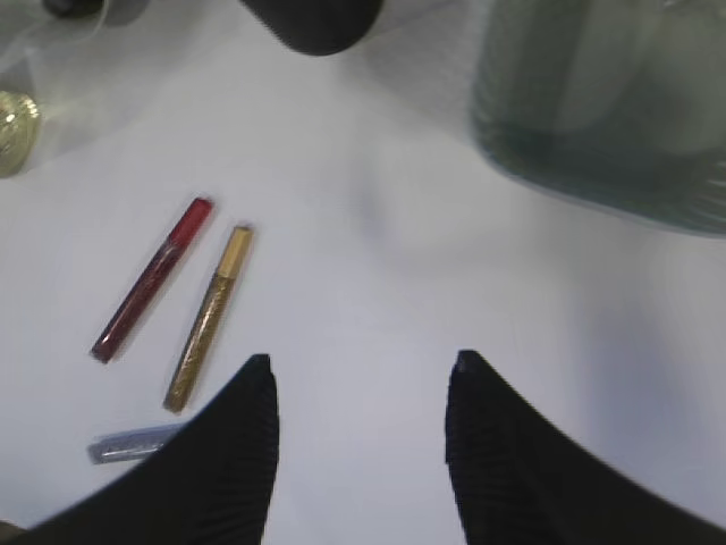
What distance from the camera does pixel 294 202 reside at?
1.164ft

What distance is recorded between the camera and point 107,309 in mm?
386

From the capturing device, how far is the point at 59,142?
1.269ft

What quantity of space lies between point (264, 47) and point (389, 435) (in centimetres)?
25.7

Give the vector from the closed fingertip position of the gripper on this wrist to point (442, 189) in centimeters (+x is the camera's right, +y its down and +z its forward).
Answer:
(4.8, -6.3, 21.5)

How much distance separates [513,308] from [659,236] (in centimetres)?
8.9

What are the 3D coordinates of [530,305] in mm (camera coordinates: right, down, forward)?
(97, 32, 329)

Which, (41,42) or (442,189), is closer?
(442,189)

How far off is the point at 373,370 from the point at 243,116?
0.183 meters

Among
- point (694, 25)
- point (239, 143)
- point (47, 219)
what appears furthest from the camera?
point (47, 219)

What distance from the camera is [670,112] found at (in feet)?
1.011

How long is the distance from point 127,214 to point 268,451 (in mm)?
314

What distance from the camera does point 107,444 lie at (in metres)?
0.390

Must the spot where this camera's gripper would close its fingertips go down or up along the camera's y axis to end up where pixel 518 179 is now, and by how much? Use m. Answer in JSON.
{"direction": "up", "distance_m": 0.057}

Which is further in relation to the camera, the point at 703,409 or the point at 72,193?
the point at 72,193

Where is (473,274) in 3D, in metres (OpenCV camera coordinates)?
(0.065, 0.013, 0.335)

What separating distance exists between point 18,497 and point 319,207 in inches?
12.29

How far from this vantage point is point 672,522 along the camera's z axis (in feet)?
0.204

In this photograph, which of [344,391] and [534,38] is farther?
[344,391]

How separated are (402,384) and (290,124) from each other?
17.8 centimetres

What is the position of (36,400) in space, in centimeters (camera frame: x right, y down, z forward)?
(-23.5, 10.6, 40.2)

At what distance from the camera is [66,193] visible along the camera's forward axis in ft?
1.273

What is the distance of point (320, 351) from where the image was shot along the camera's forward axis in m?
0.356

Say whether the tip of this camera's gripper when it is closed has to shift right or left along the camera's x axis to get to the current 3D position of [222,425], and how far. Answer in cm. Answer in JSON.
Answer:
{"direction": "left", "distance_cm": 2.1}

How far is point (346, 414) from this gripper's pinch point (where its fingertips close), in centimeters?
24.7

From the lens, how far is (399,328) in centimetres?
34.6

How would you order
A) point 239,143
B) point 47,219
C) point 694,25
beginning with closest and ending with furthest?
point 694,25
point 239,143
point 47,219
